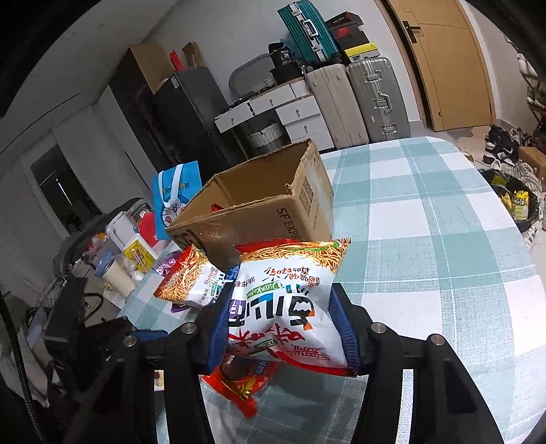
Of the noodle packet at (287, 307) and the surface at (379, 169), the camera is closer to the noodle packet at (287, 307).
As the crow flies, the surface at (336, 173) to the surface at (379, 169) is 10 cm.
Of the surface at (143, 287) and the cardboard box at (259, 208), the one nearer the lens is the cardboard box at (259, 208).
Comparing the surface at (313, 103) and the surface at (410, 277), the smaller distance from the camera belongs to the surface at (410, 277).
